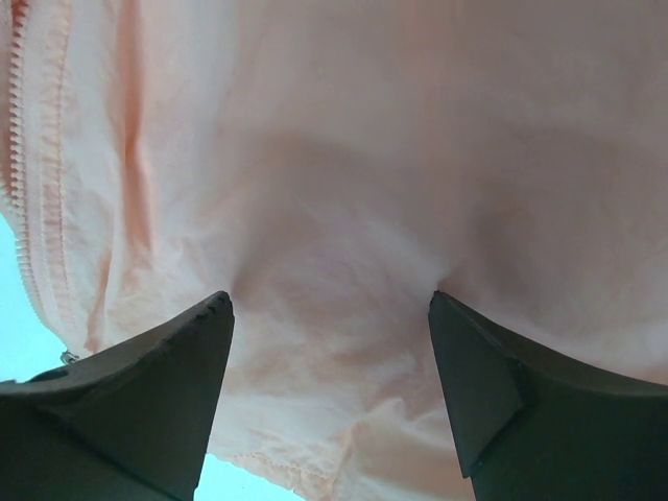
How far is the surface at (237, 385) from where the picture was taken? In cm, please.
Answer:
The depth is 21.3 centimetres.
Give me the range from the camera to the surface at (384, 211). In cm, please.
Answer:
15.2 centimetres.
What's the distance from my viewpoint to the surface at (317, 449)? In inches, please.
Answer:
It's roughly 8.2 inches from the lens.
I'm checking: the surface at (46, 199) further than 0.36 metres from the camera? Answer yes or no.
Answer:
No
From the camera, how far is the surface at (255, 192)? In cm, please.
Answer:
It's about 16.9 centimetres away.
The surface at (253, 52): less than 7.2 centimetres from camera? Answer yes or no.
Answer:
No
